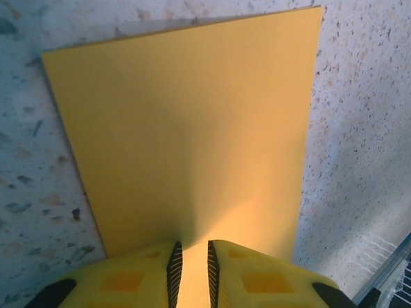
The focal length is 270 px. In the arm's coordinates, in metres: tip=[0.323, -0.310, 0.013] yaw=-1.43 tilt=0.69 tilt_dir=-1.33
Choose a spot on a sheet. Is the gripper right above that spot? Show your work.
Sheet: at (189, 126)
Going straight down, the gripper lands at: (187, 246)
Gap right in the image ~ 0.002 m
Gap up in the image ~ 0.044 m
Image right, in the arm's axes = (cos(yaw), sin(yaw)) = (cos(-1.43), sin(-1.43)) = (0.140, -0.990)
Image up, in the arm's axes = (-sin(yaw), cos(yaw)) = (0.990, 0.140)
Move = gap right * image right + gap up * image up = 0.002 * (0.140, -0.990) + 0.044 * (0.990, 0.140) = (0.044, 0.004) m
Goal = tip + move = (0.323, -0.310) + (0.044, 0.004) = (0.367, -0.306) m
Distance to move = sqrt(0.044**2 + 0.004**2) = 0.044 m
Lined up (within 0.02 m)? 0.044 >= 0.02, so no
